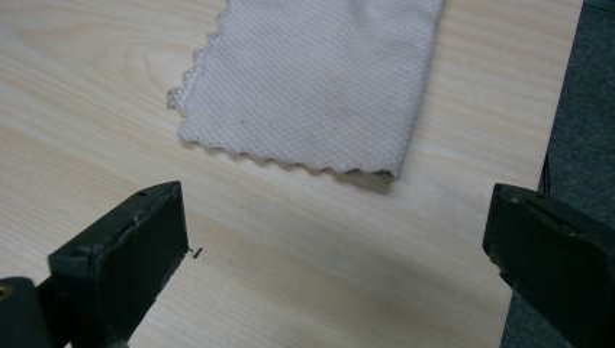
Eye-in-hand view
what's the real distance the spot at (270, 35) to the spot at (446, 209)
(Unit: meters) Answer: Estimated: 0.132 m.
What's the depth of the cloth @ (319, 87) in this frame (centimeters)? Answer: Depth: 16.6 cm.
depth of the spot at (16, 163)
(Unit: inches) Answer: Roughly 6.7 in from the viewpoint.
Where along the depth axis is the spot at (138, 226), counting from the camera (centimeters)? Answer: 6.7 cm.
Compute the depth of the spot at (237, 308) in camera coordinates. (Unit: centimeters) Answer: The camera is 13.5 cm from the spot at (237, 308).
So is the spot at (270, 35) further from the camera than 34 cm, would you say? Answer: No.
